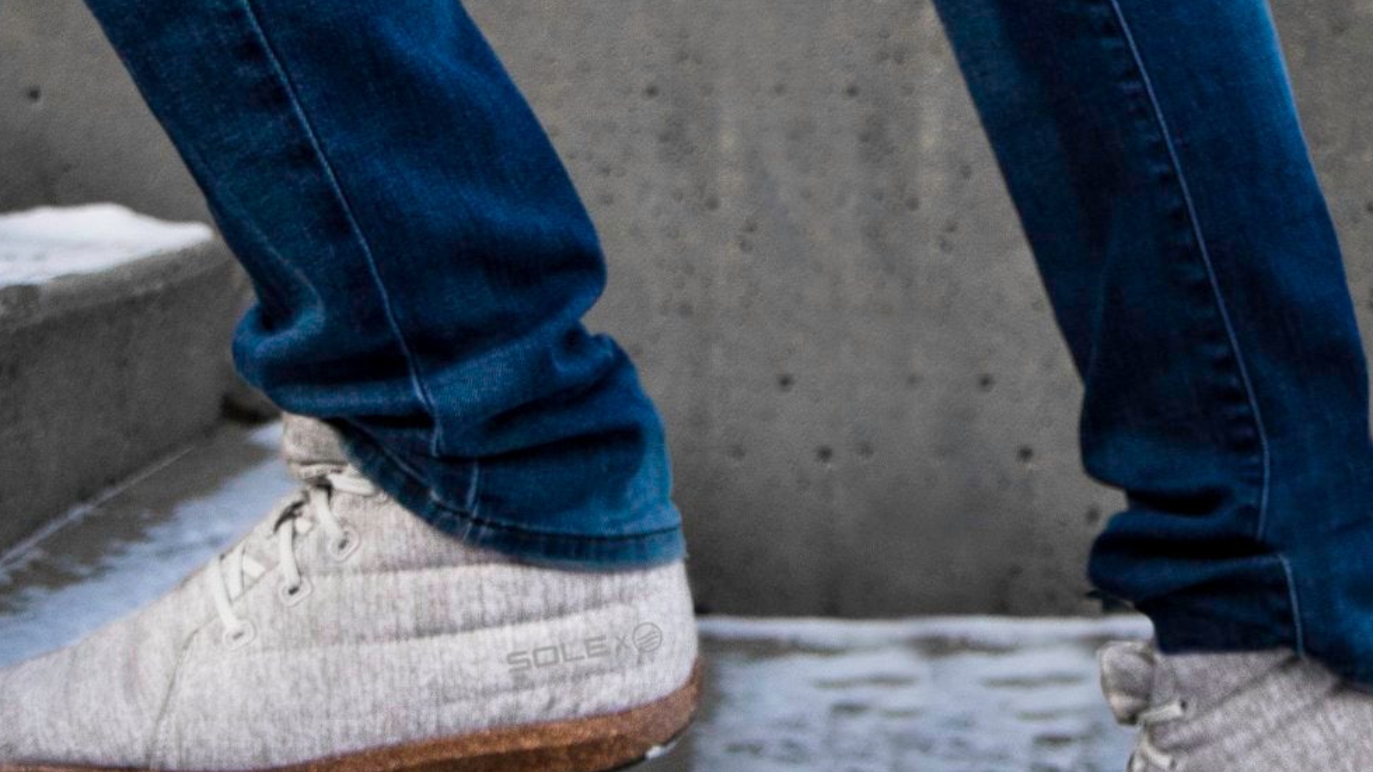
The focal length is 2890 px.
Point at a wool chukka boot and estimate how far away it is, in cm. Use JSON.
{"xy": [331, 676], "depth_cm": 106.8}
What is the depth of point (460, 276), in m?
0.995
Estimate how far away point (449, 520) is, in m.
1.045
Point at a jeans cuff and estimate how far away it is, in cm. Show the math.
Position in the image: (517, 531)
Opposite edges: (350, 465), (680, 559)
Apparent span = sqrt((680 - 350)^2 + (559 - 465)^2) = 343 px
Real span ≈ 12.4 cm
Depth = focal length * real span / apparent span = 2890 * 12.4 / 343 = 104.5 cm
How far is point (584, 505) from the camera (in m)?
1.057
